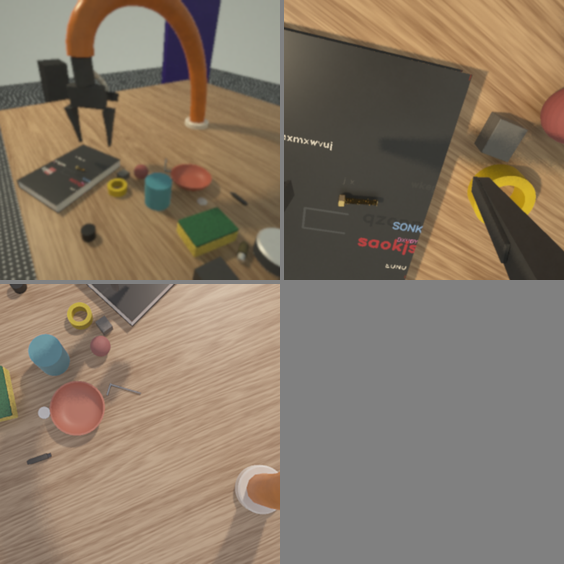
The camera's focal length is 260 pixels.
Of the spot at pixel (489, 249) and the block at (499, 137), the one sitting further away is the spot at pixel (489, 249).
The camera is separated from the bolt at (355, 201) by 17.9 cm.
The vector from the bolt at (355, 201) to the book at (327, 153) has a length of 4.0 cm.
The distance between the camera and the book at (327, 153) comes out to 16.7 cm.
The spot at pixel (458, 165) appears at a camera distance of 21.1 cm.
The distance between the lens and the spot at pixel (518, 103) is 19.7 cm.
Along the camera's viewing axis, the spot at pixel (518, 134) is 18.7 cm out.
